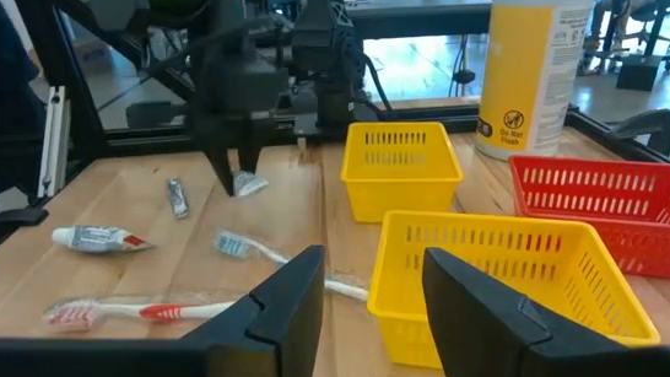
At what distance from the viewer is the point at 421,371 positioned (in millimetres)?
253

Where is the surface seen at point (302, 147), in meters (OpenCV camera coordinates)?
(-0.046, -0.058, 0.574)

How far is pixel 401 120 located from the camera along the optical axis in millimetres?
641

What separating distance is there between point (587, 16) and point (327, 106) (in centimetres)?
33.2

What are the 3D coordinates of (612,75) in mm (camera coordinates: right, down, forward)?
(2650, -1077, 3727)

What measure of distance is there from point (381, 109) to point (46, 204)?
47.3 cm

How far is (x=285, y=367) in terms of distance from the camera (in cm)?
6.4

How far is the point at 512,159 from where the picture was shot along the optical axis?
38.8cm

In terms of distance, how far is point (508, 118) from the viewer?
486 mm

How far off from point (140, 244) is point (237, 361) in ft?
1.236

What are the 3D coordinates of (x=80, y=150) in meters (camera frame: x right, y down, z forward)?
(-0.360, -0.054, 0.570)

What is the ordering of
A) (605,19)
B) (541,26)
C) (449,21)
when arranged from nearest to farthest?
(541,26)
(449,21)
(605,19)

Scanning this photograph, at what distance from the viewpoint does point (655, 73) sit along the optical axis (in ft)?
10.735

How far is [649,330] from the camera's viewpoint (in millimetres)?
202

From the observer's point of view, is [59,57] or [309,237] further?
[59,57]

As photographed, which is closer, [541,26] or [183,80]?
[541,26]

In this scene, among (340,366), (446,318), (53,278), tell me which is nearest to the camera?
(446,318)

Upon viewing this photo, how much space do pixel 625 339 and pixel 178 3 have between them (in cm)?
37.6

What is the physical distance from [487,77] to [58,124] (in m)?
0.555

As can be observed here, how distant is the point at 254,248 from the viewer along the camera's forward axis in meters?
0.379

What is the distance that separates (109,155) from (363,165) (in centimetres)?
37.5

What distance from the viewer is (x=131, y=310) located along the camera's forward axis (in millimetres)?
308

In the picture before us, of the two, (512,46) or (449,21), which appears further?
(449,21)
